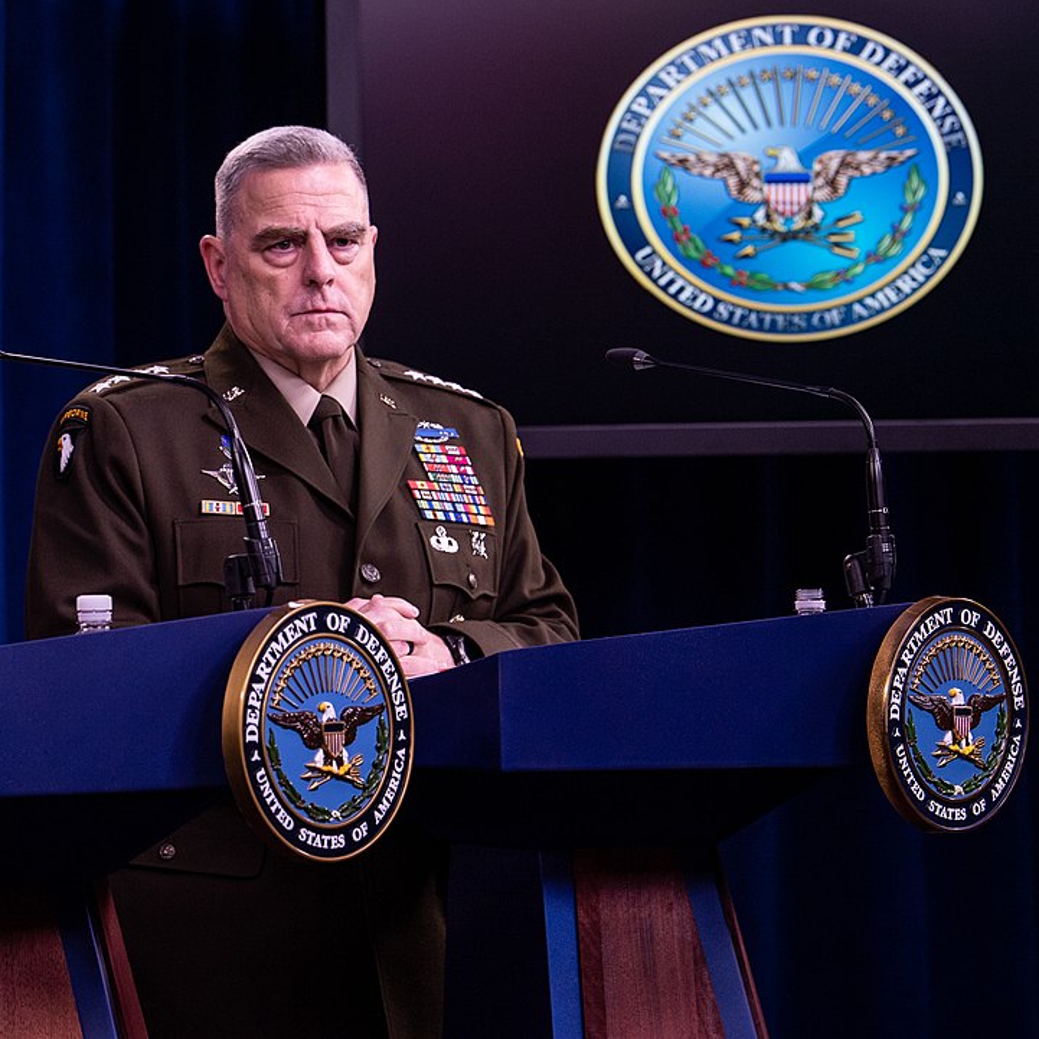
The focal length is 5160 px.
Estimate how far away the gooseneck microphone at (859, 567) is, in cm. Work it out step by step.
Opposite edges: (625, 347), (883, 601)
Real size across the view ~ 31.6 cm
Size in the image = sqrt((883 - 625)**2 + (601 - 347)**2) = 362 px
Distance from the camera = focal length * real size / size in the image = 5160 * 31.6 / 362 = 450.4 cm
